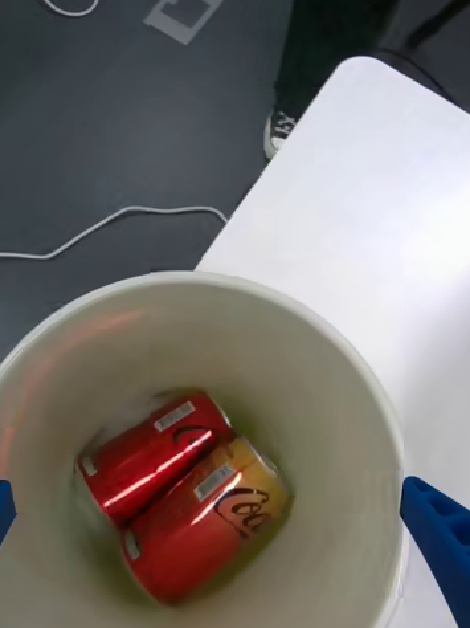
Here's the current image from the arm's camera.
Relative to the camera, the point at (249, 13) sits at a depth of 1.758 m.
The z-distance from the camera to the can @ (207, 516) is 0.330 m.
The segment joining the green bin @ (356, 359) and the point at (330, 207) has a length of 0.356 m.
The distance between the lens and the point at (47, 35) is 1.607 m.
Of the pair the green bin @ (356, 359) and the point at (381, 145), the one farther out is the point at (381, 145).
The image puts the point at (299, 224) at a depth of 0.563 m.
The direct distance between the can @ (207, 516) and the point at (381, 145) works out to 0.469 m.
